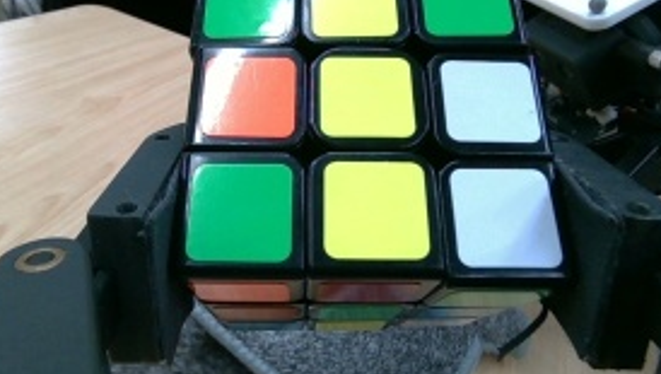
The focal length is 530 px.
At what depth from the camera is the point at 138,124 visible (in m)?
0.39

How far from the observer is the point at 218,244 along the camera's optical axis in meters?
0.08

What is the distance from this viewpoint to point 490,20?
0.10m

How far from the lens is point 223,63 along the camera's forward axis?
9.2 cm

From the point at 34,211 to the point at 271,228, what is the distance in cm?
26.1

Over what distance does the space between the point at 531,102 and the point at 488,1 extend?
0.02 m

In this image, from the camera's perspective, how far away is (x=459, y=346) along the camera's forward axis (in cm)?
27.7

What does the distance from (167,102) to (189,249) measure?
0.38 meters

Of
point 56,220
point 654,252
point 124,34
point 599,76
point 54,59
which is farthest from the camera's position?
point 124,34

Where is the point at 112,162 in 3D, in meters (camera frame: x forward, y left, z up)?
(0.344, 0.147, 0.016)

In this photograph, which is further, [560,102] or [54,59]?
[54,59]

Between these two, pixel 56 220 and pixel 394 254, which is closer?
pixel 394 254

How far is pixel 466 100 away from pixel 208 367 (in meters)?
0.19

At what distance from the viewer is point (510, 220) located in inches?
3.29

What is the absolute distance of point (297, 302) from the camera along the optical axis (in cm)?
9.0

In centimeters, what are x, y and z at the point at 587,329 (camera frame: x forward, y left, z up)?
(8.0, -3.8, -2.1)

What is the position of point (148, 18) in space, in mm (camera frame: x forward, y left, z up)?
(1401, 507, 470)

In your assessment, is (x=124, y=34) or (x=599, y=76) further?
(x=124, y=34)

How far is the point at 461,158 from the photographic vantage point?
8.7 centimetres

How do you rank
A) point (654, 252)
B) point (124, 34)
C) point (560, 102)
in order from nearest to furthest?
point (654, 252) → point (560, 102) → point (124, 34)

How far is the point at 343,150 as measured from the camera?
0.286 feet

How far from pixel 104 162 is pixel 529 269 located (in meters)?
0.32
